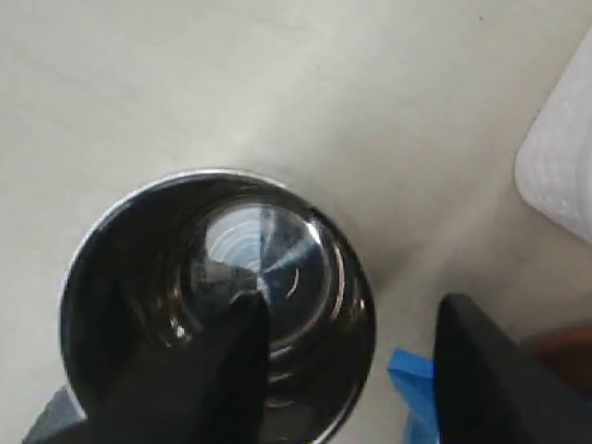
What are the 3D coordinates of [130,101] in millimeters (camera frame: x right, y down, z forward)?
(-54, -39, 206)

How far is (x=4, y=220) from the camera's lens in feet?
0.707

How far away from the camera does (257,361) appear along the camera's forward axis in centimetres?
10.9

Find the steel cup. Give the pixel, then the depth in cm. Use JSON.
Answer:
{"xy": [249, 246], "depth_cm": 19.6}

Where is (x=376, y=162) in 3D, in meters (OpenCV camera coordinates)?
(0.026, -0.019, 0.202)

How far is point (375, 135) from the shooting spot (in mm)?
201

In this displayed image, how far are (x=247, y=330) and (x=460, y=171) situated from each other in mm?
122

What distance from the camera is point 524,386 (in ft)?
0.273

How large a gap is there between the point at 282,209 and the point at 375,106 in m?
0.045

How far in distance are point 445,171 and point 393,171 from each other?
17 millimetres

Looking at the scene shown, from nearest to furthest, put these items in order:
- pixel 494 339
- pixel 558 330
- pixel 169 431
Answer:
pixel 169 431, pixel 494 339, pixel 558 330

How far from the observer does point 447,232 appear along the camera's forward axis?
0.667 feet

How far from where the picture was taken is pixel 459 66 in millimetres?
196

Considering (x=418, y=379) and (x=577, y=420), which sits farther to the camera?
(x=418, y=379)

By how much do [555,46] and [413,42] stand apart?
45 mm

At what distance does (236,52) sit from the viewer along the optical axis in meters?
0.201

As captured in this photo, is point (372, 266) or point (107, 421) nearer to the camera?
point (107, 421)

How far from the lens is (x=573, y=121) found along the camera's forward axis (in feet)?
0.479
